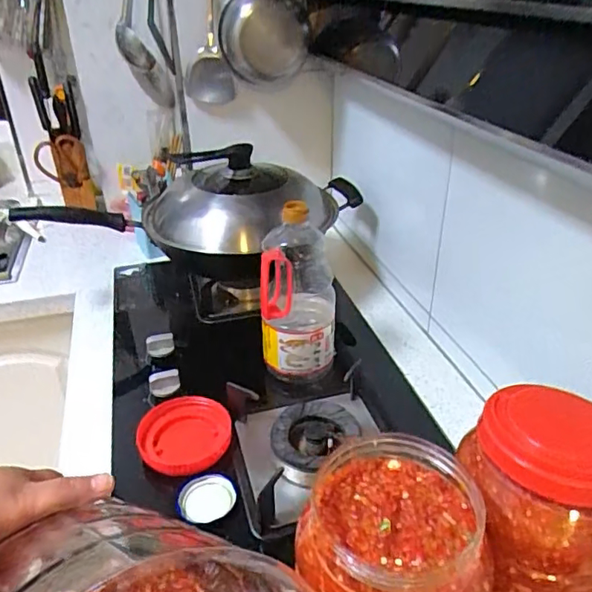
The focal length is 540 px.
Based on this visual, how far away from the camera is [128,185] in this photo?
135.1 centimetres

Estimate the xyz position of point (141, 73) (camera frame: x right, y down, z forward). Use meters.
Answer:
(-0.353, -0.510, 1.242)

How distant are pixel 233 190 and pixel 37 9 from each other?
29.58 inches

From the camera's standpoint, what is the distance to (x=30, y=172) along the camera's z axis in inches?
59.88

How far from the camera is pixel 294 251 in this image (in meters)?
0.74

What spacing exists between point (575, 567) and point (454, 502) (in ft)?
0.29

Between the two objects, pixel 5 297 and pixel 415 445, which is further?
pixel 5 297

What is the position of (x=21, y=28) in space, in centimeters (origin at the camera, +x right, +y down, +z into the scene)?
(-63.7, -62.0, 125.8)

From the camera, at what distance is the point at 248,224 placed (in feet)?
2.72

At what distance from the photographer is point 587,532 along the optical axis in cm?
36.3

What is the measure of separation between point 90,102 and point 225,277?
2.628 ft

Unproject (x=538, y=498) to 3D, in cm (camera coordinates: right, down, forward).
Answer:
(16.6, 13.8, 37.1)

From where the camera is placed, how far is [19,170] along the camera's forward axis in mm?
1623

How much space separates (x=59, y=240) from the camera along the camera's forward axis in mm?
1264

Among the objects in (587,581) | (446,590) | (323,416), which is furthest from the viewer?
(323,416)

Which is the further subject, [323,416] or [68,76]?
[68,76]

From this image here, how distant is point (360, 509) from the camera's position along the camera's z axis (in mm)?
376

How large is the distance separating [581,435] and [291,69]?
874mm

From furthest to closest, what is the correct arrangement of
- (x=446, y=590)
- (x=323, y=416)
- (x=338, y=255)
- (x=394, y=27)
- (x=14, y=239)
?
(x=14, y=239) → (x=338, y=255) → (x=394, y=27) → (x=323, y=416) → (x=446, y=590)

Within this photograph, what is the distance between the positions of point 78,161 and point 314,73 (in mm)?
620

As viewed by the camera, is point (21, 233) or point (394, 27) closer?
point (394, 27)

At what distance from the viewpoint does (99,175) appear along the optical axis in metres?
1.46

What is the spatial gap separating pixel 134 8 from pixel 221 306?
706 millimetres
